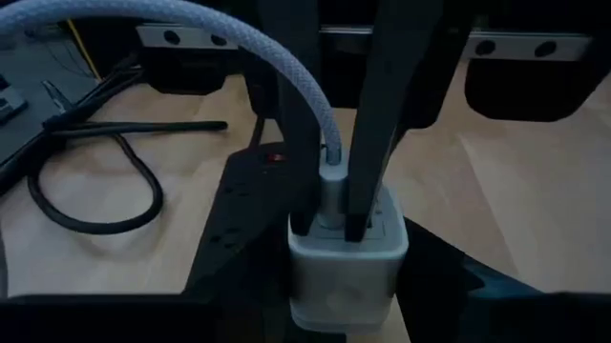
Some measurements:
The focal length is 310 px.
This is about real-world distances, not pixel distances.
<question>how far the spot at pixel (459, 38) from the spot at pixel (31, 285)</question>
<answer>Best guess: 0.332 m.</answer>
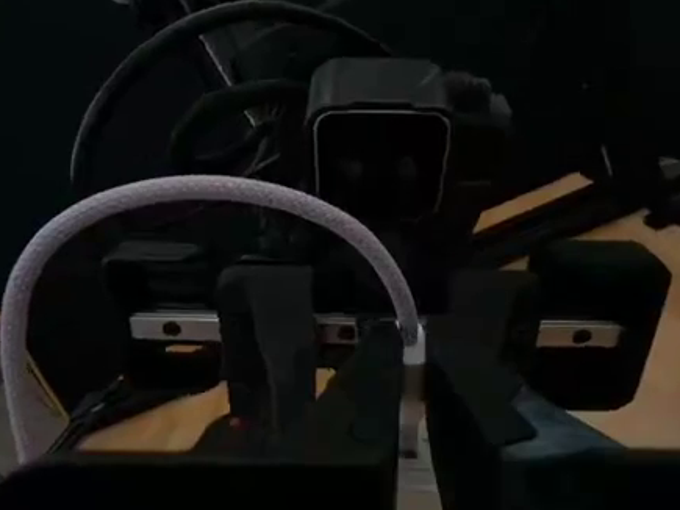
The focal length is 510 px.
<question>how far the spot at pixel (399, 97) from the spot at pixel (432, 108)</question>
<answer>Best guess: 0.010 m.</answer>
